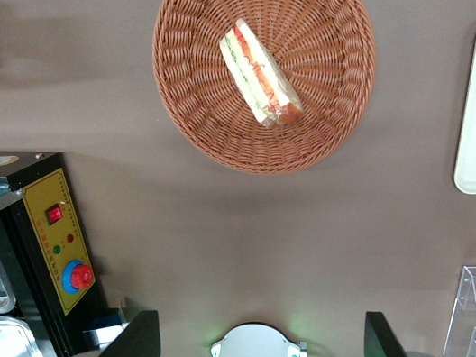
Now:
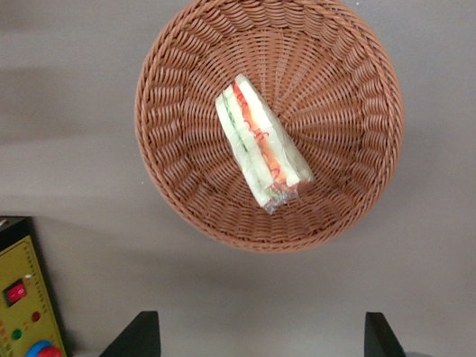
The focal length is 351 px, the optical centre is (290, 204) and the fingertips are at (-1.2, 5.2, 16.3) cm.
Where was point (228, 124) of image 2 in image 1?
[231, 61]
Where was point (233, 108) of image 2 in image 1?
[234, 47]
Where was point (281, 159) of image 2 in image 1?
[274, 84]
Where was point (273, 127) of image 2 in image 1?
[268, 60]
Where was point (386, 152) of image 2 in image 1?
[362, 84]
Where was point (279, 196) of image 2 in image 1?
[274, 114]
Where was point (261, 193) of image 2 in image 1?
[259, 112]
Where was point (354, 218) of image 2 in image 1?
[337, 142]
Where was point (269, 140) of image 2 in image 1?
[264, 70]
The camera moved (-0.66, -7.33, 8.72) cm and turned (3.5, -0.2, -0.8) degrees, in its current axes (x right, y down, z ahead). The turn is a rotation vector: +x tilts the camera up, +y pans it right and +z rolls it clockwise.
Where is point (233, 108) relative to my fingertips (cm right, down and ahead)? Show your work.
In image 1: (234, 47)
Lens distortion: small
Without the rotation = (234, 47) rotated by (-3.5, 0.2, 0.8) degrees = (239, 71)
Parallax in y = 71 - 108 = -37 px
Pixels from centre = 71 - 204 = -133 px
Depth = (focal length · move down - pixels from centre · move ahead) / parallax = (351 · (-7.33) - (-133) · 8.72) / (-37) = (-2572.83 - (-1159.76)) / (-37) = -1413.07 / (-37) = 38.2 cm
Right of the camera = (x - centre x) · depth / focal length = (233 - 290) · 38.2 / 351 = -6.2 cm
Down from the camera = (y - centre y) · depth / focal length = (108 - 204) · 38.2 / 351 = -10.4 cm
Offset = (right, down, depth) - fingertips = (-6.2, -10.4, 38.2) - (-1.2, 5.2, 16.3) = (-5.0, -15.6, 21.9) cm
Between the fingers? no
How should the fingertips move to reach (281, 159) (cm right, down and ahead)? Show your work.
In image 1: (274, 84)
Lens distortion: small
Without the rotation = (274, 84) rotated by (-3.5, 0.2, 0.8) degrees = (277, 107)
Parallax in y = 107 - 159 = -52 px
Pixels from centre = 107 - 204 = -97 px
Depth = (focal length · move down - pixels from centre · move ahead) / parallax = (351 · (-7.33) - (-97) · 8.72) / (-52) = (-2572.83 - (-845.84)) / (-52) = -1726.99 / (-52) = 33.2 cm
Right of the camera = (x - centre x) · depth / focal length = (281 - 290) · 33.2 / 351 = -0.9 cm
Down from the camera = (y - centre y) · depth / focal length = (159 - 204) · 33.2 / 351 = -4.3 cm
Offset = (right, down, depth) - fingertips = (-0.9, -4.3, 33.2) - (-1.2, 5.2, 16.3) = (0.3, -9.5, 16.9) cm
Between the fingers? no
